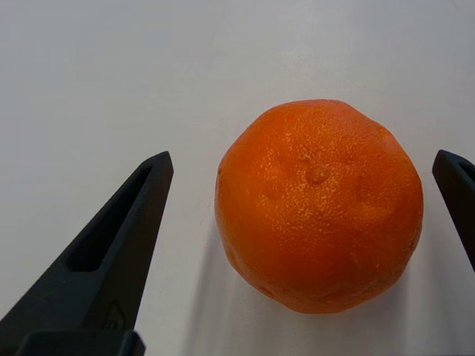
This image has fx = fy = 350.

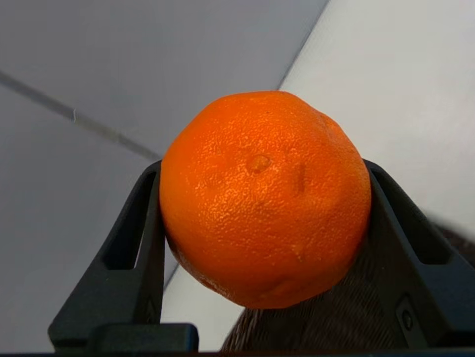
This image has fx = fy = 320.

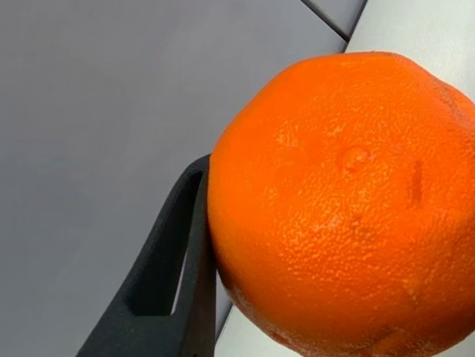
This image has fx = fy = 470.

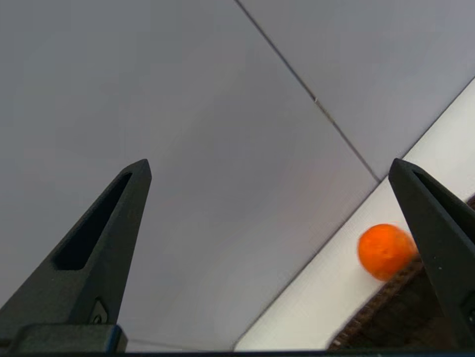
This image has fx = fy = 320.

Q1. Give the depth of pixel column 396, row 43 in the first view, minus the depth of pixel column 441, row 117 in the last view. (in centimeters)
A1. -31.5 centimeters.

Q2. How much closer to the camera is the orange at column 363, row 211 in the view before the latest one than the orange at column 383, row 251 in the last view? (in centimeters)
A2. 32.3 centimeters.

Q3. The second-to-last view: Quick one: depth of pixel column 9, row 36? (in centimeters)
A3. 14.7 centimeters.

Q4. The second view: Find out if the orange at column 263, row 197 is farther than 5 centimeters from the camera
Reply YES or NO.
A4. YES.

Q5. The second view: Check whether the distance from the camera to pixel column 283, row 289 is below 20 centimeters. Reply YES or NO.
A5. YES.

